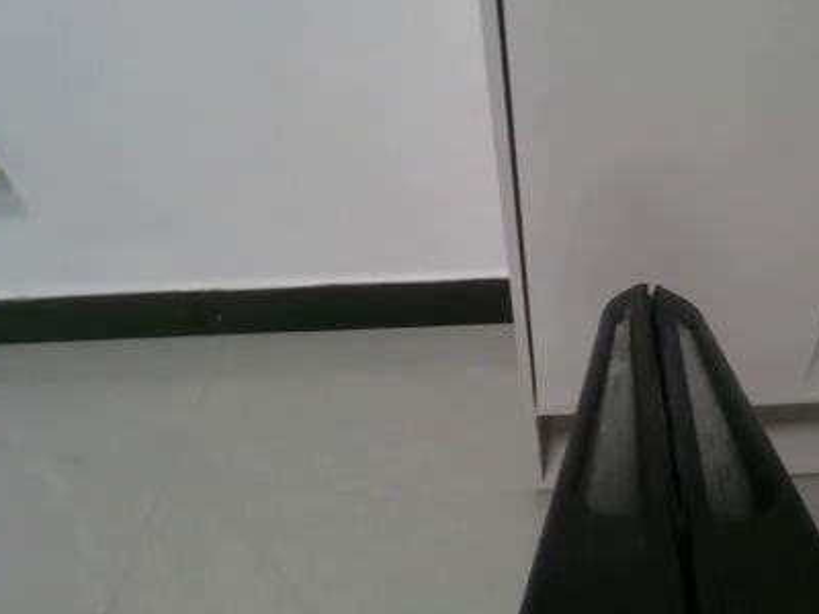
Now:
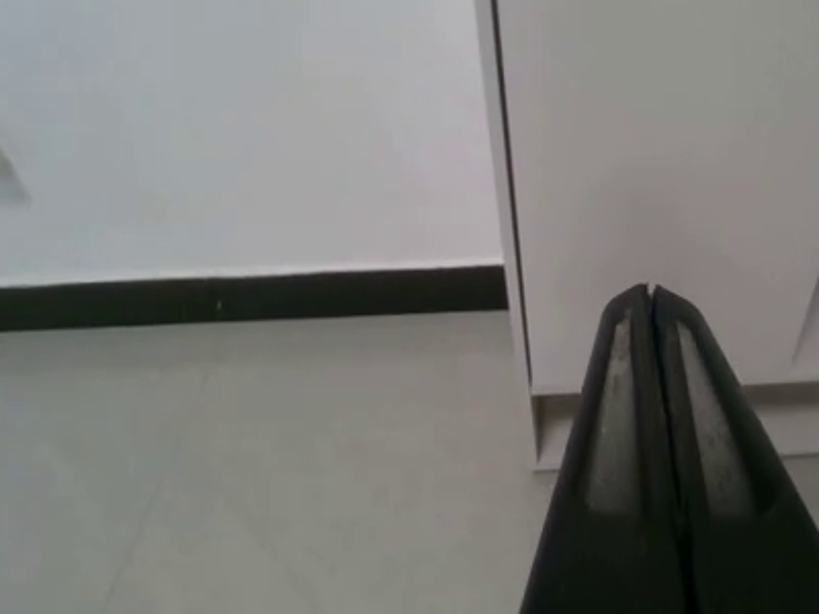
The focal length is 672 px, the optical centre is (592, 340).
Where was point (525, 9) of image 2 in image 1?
[535, 25]
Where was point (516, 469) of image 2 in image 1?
[519, 488]
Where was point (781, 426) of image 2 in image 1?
[791, 444]
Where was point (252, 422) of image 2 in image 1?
[252, 438]
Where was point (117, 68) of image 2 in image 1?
[116, 79]
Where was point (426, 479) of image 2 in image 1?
[429, 499]
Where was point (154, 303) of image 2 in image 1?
[153, 316]
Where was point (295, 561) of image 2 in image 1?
[294, 583]
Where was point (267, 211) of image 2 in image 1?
[268, 224]
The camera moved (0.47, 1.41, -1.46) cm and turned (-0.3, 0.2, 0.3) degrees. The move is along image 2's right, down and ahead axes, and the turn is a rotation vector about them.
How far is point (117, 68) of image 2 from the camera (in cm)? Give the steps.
Same point in image 1: (116, 79)
Lens distortion: small
Corrected for the turn = (116, 79) rotated by (0.3, -0.2, -0.3) degrees = (110, 77)
Disparity in y = 77 - 68 = 9 px, too small to triangulate
Depth by eye ≈ 60.9 cm
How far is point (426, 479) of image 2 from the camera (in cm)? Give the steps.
Same point in image 1: (429, 499)
Lens distortion: small
Corrected for the turn = (429, 499) rotated by (0.3, -0.2, -0.3) degrees = (428, 496)
Disparity in y = 496 - 479 = 17 px
Pixels from centre = 496 - 340 = 156 px
Depth = (focal length · move down - pixels from centre · move ahead) / disparity = (672 · 1.41 - 156 · (-1.46)) / 17 = (947.52 - (-227.76)) / 17 = 1175.28 / 17 = 69.1 cm
